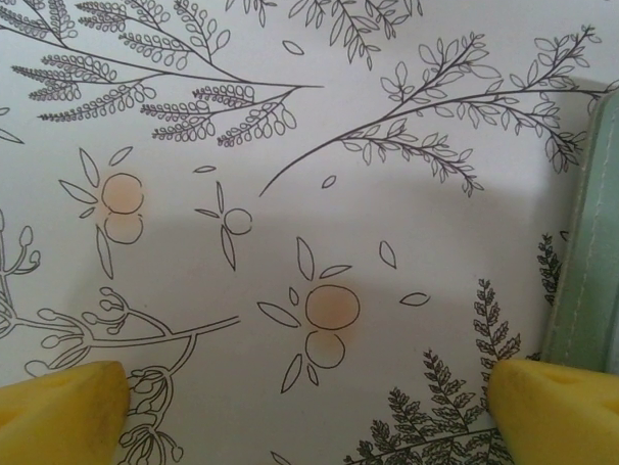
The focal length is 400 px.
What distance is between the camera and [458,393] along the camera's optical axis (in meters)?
0.093

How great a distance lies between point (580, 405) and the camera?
67 mm

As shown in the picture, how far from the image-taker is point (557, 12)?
0.093m

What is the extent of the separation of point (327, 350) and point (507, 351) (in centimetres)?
4.2

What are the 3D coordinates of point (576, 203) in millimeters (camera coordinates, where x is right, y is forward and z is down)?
(62, 90, -7)

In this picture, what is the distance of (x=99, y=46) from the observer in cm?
9.9

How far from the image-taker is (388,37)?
3.75 inches

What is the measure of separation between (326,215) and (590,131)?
65mm

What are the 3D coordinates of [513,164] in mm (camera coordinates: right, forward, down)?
(48, 93, -16)

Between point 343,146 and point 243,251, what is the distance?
35 millimetres

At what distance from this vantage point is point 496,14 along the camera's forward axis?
94 millimetres

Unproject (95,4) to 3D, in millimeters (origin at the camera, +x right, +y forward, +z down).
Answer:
(-54, 100, -57)

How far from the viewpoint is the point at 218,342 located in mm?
96

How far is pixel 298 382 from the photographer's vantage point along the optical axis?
9.5 cm

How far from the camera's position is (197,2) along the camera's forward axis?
3.86 inches

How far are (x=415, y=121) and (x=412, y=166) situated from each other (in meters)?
0.011

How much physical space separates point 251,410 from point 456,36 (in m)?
0.102

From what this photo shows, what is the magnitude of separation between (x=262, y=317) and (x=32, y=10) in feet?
0.315
